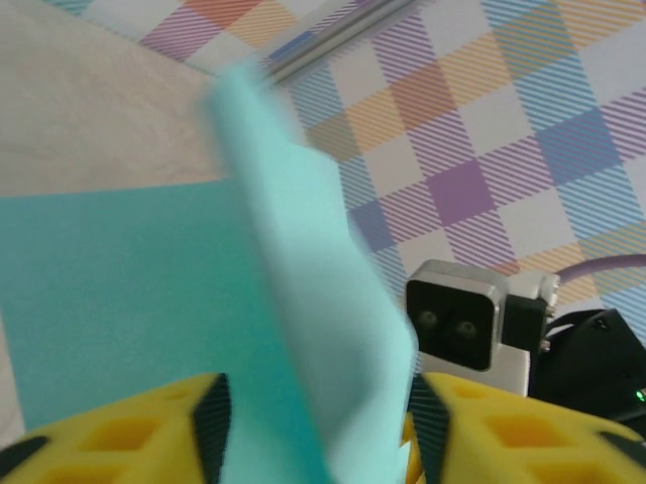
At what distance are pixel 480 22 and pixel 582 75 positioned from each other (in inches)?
6.80

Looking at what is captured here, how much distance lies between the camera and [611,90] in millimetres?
567

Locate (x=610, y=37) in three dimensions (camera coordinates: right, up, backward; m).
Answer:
(0.419, 0.294, -0.562)

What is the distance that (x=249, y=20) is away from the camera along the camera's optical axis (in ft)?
1.961

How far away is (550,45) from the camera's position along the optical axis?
0.589 metres

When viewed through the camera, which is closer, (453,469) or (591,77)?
(453,469)

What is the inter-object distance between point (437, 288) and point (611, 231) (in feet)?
1.848

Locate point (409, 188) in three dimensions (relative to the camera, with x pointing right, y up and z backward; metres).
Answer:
(0.161, 0.097, -0.692)

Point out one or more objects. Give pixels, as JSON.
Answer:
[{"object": "paper", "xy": [304, 334]}]

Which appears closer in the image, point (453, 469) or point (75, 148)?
point (453, 469)

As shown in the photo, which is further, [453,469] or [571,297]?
[571,297]

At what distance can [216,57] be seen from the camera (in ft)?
2.137

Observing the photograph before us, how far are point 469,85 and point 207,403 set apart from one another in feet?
2.251

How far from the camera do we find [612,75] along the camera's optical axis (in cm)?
56.5

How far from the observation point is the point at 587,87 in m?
0.577

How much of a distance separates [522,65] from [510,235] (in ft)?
0.869

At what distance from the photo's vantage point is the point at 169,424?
66 millimetres

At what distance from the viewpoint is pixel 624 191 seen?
574mm
